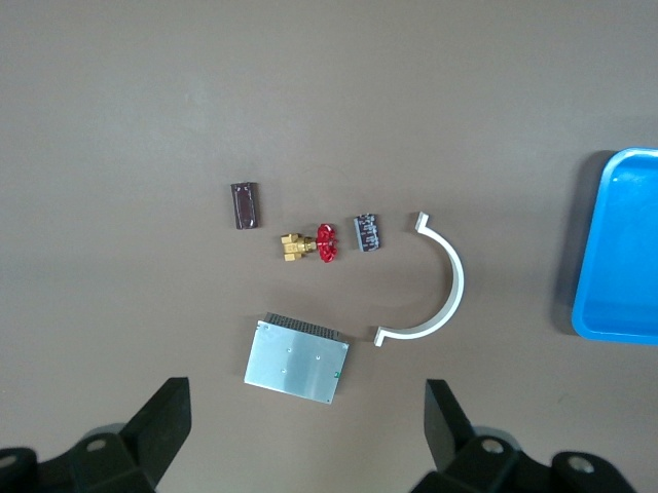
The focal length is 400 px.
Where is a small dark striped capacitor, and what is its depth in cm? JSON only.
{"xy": [367, 231], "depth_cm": 53.1}
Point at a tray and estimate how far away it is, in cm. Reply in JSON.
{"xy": [617, 248], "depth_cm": 55.5}
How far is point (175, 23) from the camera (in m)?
0.51
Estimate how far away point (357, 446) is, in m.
0.63
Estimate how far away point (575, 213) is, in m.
0.55
